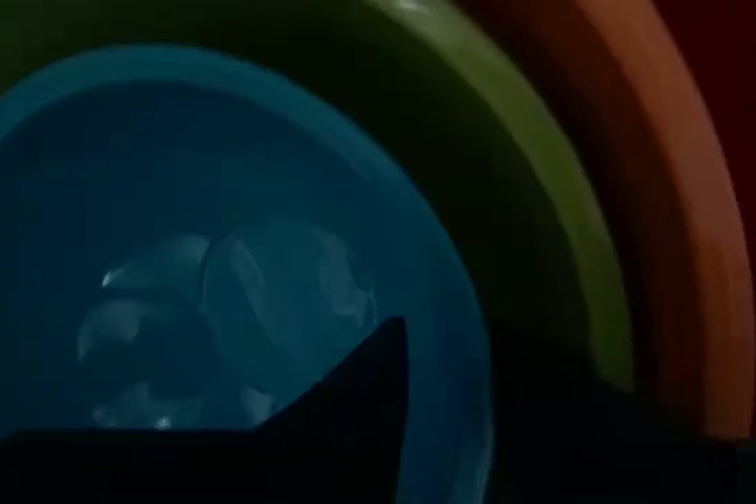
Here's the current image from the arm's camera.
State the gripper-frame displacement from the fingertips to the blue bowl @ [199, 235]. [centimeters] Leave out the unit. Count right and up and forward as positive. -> -7.0, +1.4, +2.9
